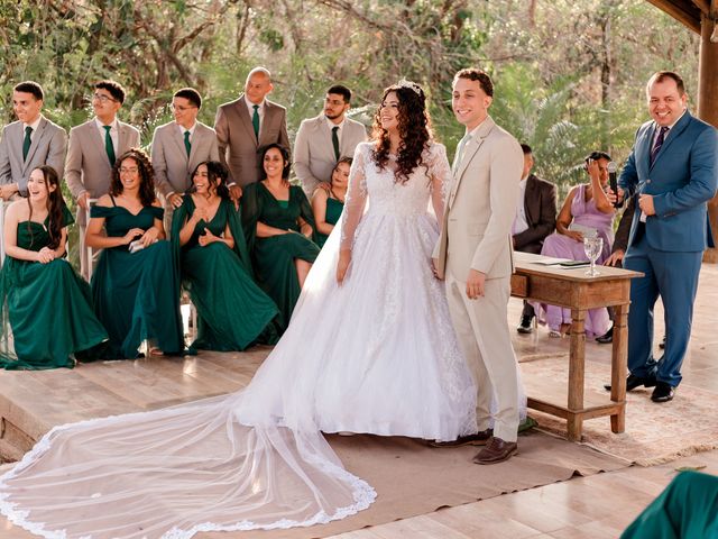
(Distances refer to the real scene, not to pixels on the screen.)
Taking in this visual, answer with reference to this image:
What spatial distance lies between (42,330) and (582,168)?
6.86 m

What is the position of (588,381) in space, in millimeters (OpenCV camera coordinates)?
(1253, 609, 5852)

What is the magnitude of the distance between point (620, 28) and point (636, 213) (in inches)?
406

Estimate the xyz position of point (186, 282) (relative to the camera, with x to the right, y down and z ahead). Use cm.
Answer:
(-108, 8, 670)

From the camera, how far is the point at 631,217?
6.18 m

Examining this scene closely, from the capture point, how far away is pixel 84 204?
655 centimetres

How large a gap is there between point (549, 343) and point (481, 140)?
115 inches

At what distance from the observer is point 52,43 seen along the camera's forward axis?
35.1 feet

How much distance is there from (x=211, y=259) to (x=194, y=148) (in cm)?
78

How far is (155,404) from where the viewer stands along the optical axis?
5.20 m

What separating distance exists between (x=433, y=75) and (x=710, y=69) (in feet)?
12.4

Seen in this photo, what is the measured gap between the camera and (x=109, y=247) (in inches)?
253

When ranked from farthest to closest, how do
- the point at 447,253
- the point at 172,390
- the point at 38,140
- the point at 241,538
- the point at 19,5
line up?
the point at 19,5 > the point at 38,140 > the point at 172,390 > the point at 447,253 > the point at 241,538

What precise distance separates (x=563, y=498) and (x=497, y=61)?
35.8ft

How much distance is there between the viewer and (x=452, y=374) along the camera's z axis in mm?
4609

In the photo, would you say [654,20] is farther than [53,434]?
Yes

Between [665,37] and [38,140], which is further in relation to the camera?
[665,37]

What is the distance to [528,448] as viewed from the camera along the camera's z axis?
4.59m

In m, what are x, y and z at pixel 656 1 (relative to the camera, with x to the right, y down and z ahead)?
(2.70, -2.43, 9.73)

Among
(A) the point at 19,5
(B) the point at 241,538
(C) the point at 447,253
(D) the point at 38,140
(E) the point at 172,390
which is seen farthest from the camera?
(A) the point at 19,5

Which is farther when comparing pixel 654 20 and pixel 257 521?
pixel 654 20

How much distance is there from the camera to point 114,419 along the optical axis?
15.7ft

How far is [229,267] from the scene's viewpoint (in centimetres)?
661
